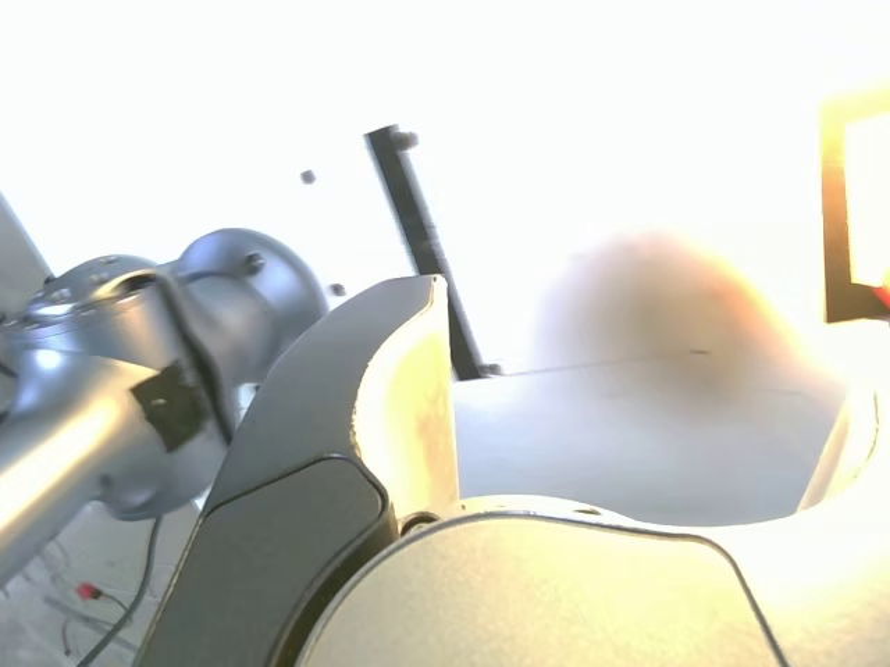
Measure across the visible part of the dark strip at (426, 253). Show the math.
Real size: about 14.9 cm
Opposite edges: (380, 130), (473, 379)
Apparent size = sqrt((473 - 380)^2 + (379 - 130)^2) = 266 px
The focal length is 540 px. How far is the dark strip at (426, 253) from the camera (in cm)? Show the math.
Depth = focal length * real size / apparent size = 540 * 14.9 / 266 = 30.2 cm
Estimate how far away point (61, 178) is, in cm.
34.8
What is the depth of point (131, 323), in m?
0.24
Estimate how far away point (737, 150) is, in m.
0.23
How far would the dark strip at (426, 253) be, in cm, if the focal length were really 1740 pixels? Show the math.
Depth = focal length * real size / apparent size = 1740 * 14.9 / 266 = 97.5 cm
